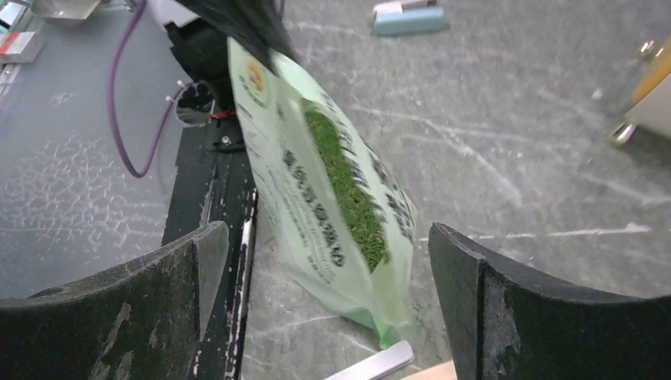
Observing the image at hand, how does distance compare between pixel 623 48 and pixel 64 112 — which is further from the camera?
pixel 64 112

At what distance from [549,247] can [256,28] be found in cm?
36.0

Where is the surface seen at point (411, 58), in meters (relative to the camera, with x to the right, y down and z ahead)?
(0.103, -0.190, 0.503)

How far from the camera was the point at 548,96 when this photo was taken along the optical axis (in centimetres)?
44.0

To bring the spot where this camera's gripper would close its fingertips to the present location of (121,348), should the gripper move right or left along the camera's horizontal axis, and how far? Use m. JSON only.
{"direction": "left", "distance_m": 0.045}

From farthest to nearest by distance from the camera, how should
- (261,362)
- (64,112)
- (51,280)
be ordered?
(64,112) > (51,280) > (261,362)

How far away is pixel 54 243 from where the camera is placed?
455mm

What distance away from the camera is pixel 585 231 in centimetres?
36.3

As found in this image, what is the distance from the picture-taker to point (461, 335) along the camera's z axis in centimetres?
11.0

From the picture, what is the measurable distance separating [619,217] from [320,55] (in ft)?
1.45

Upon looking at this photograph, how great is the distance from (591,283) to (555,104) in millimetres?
224

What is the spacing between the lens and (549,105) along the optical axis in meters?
0.43

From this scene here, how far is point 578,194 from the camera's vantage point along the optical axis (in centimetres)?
38.1

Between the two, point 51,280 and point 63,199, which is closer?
point 51,280

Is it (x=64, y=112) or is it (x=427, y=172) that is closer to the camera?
(x=427, y=172)

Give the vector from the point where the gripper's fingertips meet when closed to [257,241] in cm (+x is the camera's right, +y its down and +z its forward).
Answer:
(-9.6, 4.6, 26.6)

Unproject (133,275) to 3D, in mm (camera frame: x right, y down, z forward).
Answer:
(-54, 23, 88)

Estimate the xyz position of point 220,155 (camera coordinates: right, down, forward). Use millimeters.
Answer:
(-168, -45, 473)

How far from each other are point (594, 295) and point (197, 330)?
0.381 ft

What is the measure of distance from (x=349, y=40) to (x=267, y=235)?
33.0 centimetres

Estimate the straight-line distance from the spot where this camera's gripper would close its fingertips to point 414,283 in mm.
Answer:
248

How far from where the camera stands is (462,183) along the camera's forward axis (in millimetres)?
407

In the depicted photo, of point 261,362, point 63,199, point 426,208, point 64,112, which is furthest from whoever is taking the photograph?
point 64,112

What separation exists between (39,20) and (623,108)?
3.333 feet

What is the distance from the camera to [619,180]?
380mm

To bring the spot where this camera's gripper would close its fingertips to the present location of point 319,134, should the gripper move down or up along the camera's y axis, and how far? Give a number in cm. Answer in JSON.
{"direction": "up", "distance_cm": 4.2}

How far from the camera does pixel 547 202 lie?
0.38 m
